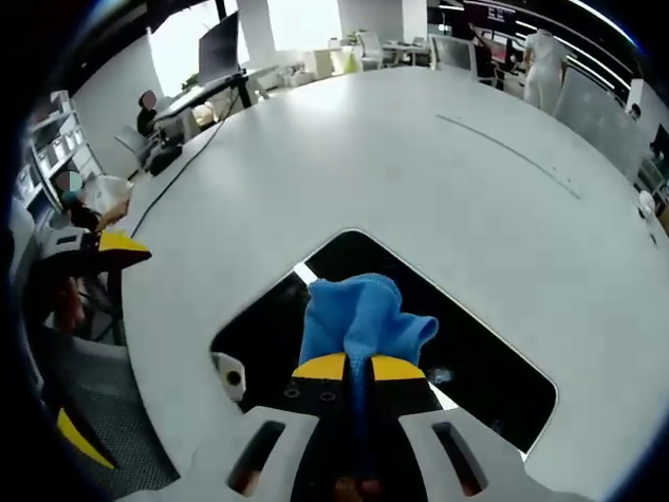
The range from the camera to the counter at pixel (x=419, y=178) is 22.2 centimeters.
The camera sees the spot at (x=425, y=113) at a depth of 33.5 centimeters.
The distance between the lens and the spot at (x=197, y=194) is 27.0 centimeters.
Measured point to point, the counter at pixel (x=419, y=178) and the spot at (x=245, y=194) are 19.8 centimeters apart.
